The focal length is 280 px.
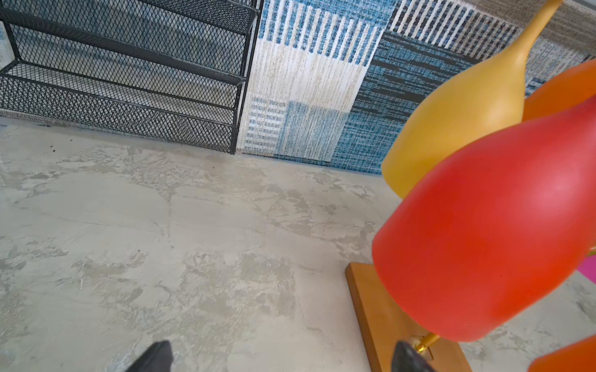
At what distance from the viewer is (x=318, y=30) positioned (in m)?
0.472

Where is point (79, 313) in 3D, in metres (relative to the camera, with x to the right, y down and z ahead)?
(-0.217, 0.119, 0.254)

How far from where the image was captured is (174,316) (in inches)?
11.04

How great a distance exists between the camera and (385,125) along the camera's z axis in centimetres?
60.9

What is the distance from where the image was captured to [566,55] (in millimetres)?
593

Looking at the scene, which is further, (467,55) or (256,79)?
(467,55)

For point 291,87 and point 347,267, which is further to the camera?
point 291,87

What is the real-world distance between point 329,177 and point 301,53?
22.2 cm

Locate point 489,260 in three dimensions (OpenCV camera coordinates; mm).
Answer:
(88, 33, 132)

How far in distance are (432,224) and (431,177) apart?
2.7 centimetres

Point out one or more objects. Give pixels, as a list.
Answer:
- red glass [498,225]

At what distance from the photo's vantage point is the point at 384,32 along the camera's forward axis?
1.627ft

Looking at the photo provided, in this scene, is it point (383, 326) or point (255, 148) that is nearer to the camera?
point (383, 326)

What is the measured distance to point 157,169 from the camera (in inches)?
17.05

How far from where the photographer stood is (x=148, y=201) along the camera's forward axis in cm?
38.0

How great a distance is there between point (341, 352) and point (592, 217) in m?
0.261

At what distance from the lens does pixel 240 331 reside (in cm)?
29.3

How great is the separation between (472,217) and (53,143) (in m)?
0.540
